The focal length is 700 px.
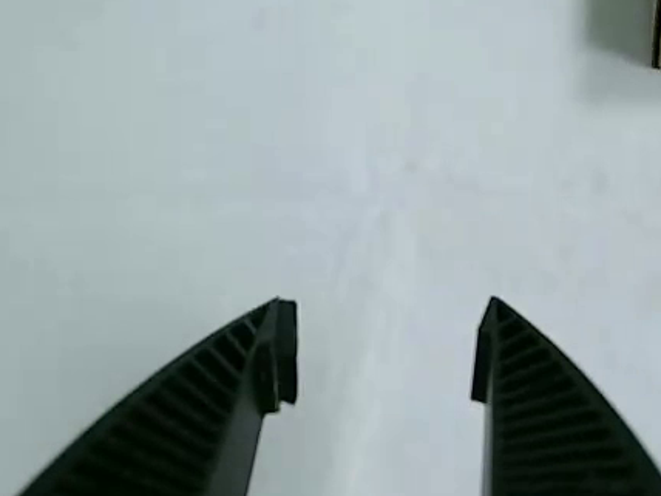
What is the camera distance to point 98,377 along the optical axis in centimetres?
32.9

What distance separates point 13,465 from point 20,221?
0.463ft

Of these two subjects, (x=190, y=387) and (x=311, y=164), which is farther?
(x=311, y=164)

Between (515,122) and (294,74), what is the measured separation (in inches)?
5.12

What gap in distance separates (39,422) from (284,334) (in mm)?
246

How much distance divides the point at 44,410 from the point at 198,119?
17.3 centimetres

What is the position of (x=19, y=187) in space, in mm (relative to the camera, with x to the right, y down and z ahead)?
(-184, -36, 412)

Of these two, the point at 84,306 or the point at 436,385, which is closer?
the point at 436,385

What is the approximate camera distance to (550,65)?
13.38 inches

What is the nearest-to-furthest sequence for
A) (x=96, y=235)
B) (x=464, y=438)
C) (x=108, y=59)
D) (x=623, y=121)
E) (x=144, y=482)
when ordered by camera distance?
(x=144, y=482) < (x=464, y=438) < (x=623, y=121) < (x=96, y=235) < (x=108, y=59)

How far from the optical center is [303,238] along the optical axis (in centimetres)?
33.4

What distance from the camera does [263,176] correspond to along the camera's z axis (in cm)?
36.0

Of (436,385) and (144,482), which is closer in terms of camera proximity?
(144,482)

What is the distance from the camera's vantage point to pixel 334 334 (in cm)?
30.4

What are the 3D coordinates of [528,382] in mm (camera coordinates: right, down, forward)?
(30, 20, 105)

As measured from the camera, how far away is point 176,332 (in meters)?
0.329

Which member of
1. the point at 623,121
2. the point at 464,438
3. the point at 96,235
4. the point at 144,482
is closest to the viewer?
the point at 144,482

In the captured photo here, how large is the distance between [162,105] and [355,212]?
0.153m

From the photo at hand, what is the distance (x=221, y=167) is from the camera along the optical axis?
37.3 cm

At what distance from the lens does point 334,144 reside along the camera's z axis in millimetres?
357

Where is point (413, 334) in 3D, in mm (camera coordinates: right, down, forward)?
(35, 36, 293)

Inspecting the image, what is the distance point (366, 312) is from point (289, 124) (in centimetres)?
12.3

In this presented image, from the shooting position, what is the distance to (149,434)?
0.097 metres
